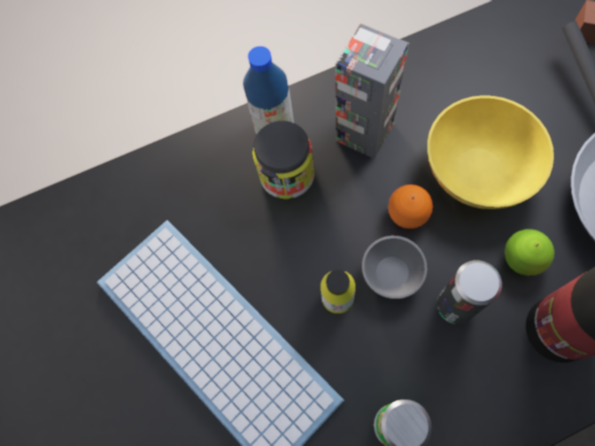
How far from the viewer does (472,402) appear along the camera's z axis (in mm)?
707

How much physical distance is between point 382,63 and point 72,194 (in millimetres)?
508

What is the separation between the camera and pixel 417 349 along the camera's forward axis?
735mm

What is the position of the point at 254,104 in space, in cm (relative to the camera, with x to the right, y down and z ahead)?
(-5.8, -16.1, 74.9)

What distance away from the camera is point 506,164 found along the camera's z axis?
0.813 meters

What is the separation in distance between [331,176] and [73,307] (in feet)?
1.365

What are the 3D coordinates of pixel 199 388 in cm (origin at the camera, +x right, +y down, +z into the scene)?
(-12.8, 21.6, 72.5)

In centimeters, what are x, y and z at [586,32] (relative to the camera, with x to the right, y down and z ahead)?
(46.3, -30.6, 86.4)

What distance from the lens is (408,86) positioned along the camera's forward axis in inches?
34.57

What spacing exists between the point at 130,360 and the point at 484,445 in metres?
0.479

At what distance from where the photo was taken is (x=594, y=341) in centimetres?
57.7

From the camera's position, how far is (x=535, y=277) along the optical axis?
0.757 meters

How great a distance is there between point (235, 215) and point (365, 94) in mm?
266

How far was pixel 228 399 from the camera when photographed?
0.717 metres

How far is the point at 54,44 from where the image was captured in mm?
1780

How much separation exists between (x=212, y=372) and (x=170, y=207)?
0.257m

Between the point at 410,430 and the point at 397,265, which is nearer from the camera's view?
the point at 410,430

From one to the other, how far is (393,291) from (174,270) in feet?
1.008

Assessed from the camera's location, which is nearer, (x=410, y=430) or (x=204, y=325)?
(x=410, y=430)

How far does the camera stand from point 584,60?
2.628 ft
